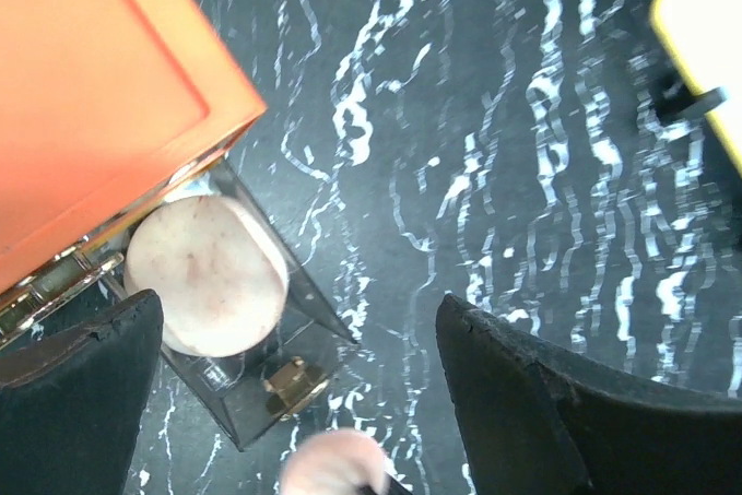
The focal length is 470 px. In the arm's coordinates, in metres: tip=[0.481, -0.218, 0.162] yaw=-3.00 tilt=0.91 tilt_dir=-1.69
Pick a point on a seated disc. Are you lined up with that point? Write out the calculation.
Seated disc: at (205, 274)
Going straight down, the gripper lands at: (239, 279)
Gap right in the image ≈ -0.017 m
Gap up in the image ≈ 0.002 m
Image right, in the arm's axes = (cos(yaw), sin(yaw)) = (cos(-3.00), sin(-3.00)) = (-0.990, -0.141)
Image up, in the arm's axes = (-sin(yaw), cos(yaw)) = (0.141, -0.990)
Move = gap right × image right + gap up × image up = -0.017 × (-0.990, -0.141) + 0.002 × (0.141, -0.990) = (0.017, 0.000) m
Goal = tip + move = (0.481, -0.218) + (0.017, 0.000) = (0.498, -0.218) m
Length of the move = √(0.017² + 0.000²) = 0.017 m
Lined up (within 0.02 m)? 0.017 < 0.02, so yes
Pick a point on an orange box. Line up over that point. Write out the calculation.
Orange box: at (15, 122)
Going straight down, the gripper lands at: (239, 279)
Gap right in the image ≈ -0.079 m
Gap up in the image ≈ 0.052 m
Image right, in the arm's axes = (cos(yaw), sin(yaw)) = (cos(-3.00), sin(-3.00)) = (-0.990, -0.141)
Image up, in the arm's axes = (-sin(yaw), cos(yaw)) = (0.141, -0.990)
Move = gap right × image right + gap up × image up = -0.079 × (-0.990, -0.141) + 0.052 × (0.141, -0.990) = (0.086, -0.040) m
Goal = tip + move = (0.481, -0.218) + (0.086, -0.040) = (0.567, -0.258) m
Length of the move = √(0.086² + (-0.040)²) = 0.095 m
Lined up before moving (within 0.02 m)? 0.095 ≥ 0.02, so no
